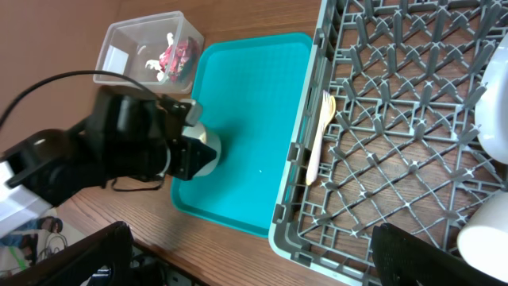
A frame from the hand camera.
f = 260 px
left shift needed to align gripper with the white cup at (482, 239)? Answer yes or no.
no
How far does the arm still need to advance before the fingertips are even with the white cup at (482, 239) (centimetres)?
12.2 cm
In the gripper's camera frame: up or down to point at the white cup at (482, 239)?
down
